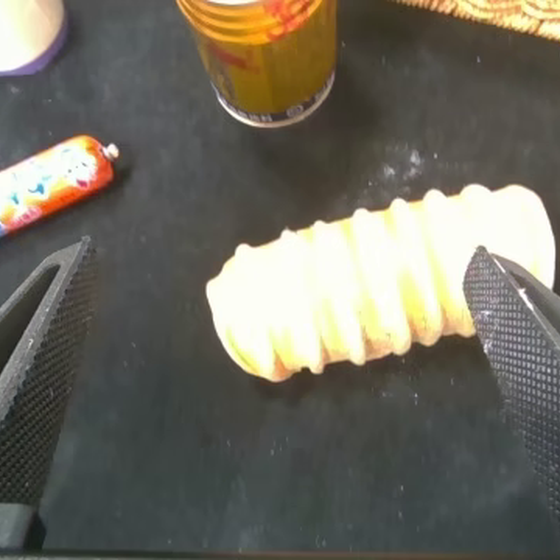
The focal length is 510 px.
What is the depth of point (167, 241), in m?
0.258
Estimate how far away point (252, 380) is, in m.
0.239
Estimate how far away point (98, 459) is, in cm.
24.8
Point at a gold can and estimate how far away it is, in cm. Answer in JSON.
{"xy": [266, 39], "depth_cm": 19.2}
